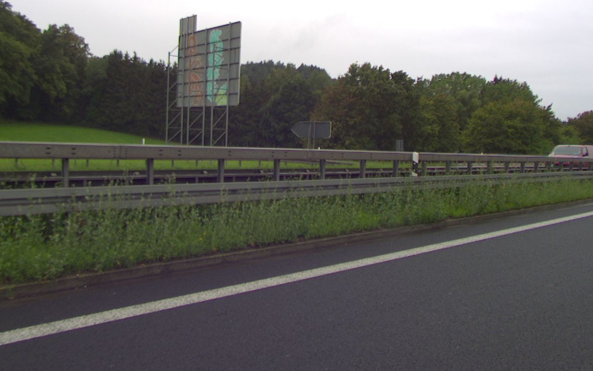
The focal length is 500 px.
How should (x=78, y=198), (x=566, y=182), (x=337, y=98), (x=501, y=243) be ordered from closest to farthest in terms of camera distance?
(x=78, y=198), (x=501, y=243), (x=566, y=182), (x=337, y=98)

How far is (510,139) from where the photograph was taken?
71.3 meters

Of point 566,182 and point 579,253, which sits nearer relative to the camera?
point 579,253

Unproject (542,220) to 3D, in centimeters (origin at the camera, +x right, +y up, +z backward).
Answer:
(579, -78, -1280)

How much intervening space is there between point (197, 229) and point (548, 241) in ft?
21.0

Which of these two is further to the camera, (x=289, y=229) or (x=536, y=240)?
(x=536, y=240)

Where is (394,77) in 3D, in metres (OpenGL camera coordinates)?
(9.86, 10.58, -52.01)

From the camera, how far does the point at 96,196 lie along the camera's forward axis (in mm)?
6462

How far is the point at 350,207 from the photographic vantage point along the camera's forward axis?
9.51 m

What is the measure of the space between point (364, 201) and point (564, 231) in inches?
161

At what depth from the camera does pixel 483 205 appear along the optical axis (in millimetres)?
13505

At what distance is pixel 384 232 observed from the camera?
10.1 metres

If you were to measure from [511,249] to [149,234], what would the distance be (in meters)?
5.80

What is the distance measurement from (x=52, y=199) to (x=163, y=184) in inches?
62.1

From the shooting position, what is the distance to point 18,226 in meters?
5.78

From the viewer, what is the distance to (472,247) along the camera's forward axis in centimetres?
894

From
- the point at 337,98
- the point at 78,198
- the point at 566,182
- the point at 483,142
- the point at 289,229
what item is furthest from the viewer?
the point at 483,142

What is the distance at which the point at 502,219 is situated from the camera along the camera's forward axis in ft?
42.8

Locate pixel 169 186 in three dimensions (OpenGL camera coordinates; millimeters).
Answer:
(-1760, -15, -6827)

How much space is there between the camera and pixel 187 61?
28334mm

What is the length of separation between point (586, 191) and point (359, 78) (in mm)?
32256

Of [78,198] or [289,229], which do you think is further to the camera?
[289,229]

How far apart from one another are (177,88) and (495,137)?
54.5m
